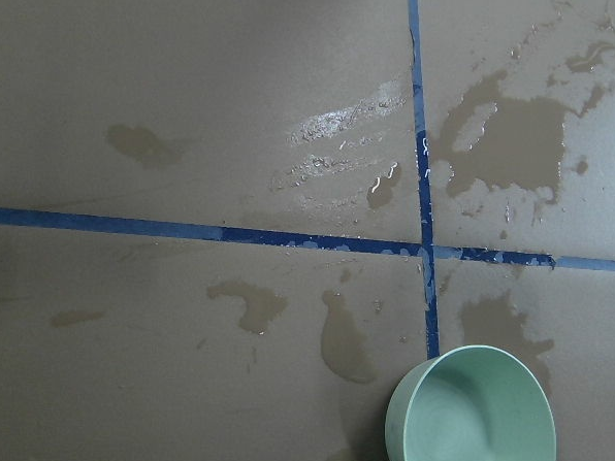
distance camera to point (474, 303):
37.8 centimetres.
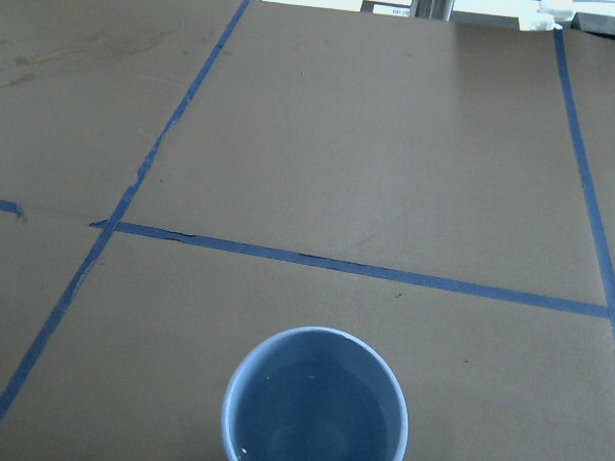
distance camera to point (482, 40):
58.5 centimetres.
